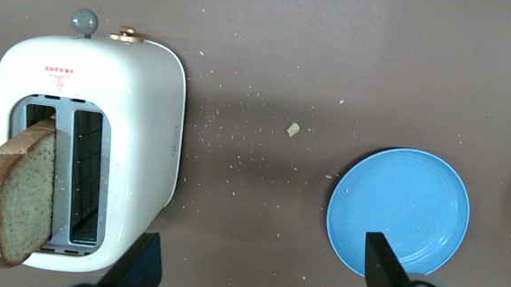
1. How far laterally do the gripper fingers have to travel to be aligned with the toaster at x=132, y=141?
left by 12.9 centimetres
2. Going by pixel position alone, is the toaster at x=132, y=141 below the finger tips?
no
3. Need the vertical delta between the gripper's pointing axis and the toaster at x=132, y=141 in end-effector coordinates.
up by 2.0 centimetres
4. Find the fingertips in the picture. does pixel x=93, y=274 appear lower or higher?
lower
